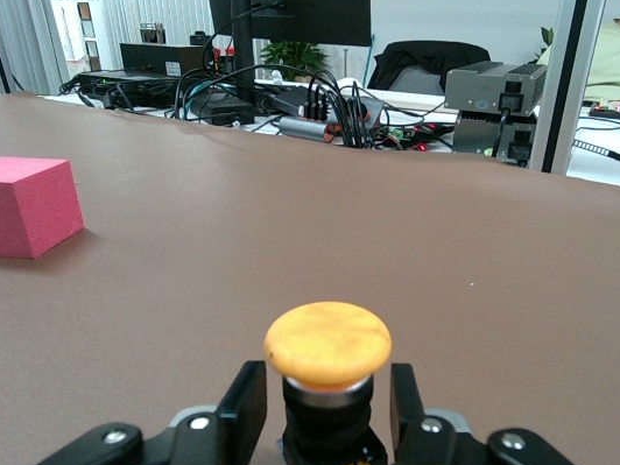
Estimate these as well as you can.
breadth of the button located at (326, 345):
3.8cm.
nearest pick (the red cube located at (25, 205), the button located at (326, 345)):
The button.
